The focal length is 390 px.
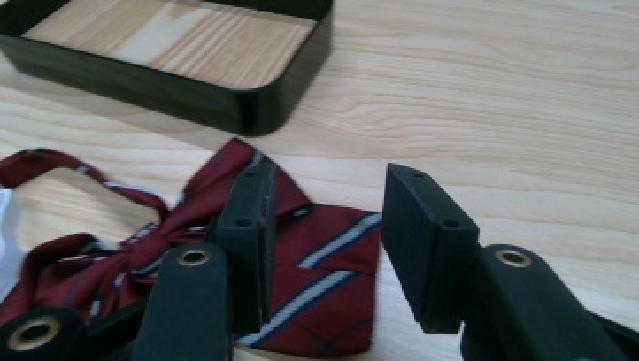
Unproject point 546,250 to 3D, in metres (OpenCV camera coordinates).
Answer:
(0.088, 0.027, 0.154)

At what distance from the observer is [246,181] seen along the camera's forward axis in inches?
3.50

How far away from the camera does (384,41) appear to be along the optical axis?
0.24 m

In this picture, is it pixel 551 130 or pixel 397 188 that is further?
pixel 551 130

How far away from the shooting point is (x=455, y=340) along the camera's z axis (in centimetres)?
13.4

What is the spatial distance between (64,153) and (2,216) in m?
0.04

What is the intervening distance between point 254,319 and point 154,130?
0.15m

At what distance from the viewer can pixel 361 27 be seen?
0.818 ft

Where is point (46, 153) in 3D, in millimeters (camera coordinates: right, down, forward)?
(-131, -13, 176)

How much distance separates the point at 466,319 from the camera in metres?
0.07

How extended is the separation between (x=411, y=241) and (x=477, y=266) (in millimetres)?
17

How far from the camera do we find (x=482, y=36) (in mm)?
238

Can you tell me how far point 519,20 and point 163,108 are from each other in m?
0.22

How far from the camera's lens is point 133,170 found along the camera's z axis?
7.22 inches

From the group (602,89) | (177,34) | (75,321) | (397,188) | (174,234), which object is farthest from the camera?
(177,34)

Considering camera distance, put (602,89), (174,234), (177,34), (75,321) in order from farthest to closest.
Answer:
(177,34), (602,89), (174,234), (75,321)

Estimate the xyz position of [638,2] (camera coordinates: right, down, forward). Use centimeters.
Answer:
(20.0, -11.2, 25.4)

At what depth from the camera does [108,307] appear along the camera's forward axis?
0.13 metres

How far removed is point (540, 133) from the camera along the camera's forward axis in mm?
190

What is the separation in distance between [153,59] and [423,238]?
203mm

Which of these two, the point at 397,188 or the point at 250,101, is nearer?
the point at 397,188

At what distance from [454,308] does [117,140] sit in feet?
0.60
